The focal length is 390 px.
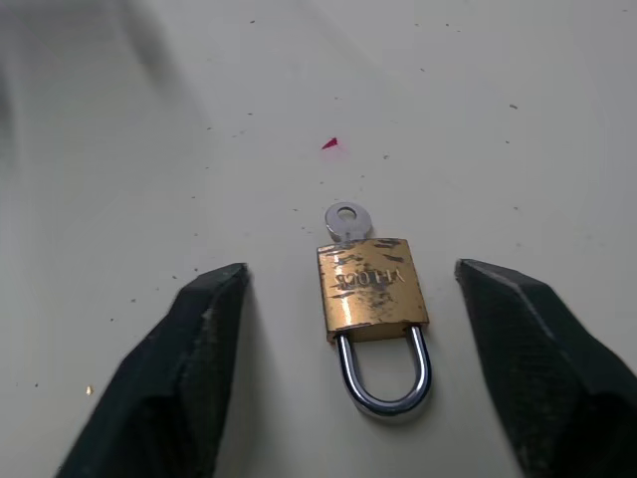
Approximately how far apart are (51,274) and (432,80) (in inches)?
6.08

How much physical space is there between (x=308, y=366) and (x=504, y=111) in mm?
123

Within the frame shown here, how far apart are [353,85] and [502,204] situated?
0.249 feet

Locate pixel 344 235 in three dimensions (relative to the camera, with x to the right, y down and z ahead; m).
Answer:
(0.008, -0.001, 0.114)

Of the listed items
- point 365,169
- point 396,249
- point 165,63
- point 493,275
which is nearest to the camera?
point 493,275

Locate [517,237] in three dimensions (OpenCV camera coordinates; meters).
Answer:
(0.061, 0.000, 0.118)

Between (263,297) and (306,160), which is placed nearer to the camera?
(263,297)

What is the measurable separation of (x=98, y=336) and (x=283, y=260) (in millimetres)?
53

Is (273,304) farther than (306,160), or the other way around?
(306,160)

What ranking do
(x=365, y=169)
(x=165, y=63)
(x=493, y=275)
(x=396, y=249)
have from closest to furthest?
(x=493, y=275), (x=396, y=249), (x=365, y=169), (x=165, y=63)

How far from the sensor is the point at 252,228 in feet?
0.39

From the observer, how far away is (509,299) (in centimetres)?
7.6

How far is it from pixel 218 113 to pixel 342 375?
0.11 m

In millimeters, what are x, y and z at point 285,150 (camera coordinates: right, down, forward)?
(-11, -31, 138)

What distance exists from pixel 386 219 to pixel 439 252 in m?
0.02

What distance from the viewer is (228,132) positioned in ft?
0.47

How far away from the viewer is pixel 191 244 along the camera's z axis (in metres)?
0.12

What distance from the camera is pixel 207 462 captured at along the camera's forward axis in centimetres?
6.8

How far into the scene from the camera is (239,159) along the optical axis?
136 mm

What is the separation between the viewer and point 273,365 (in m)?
0.10

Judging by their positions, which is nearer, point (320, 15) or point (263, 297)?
point (263, 297)

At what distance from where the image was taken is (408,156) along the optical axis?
5.40 inches

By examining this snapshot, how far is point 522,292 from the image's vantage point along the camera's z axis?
75 millimetres
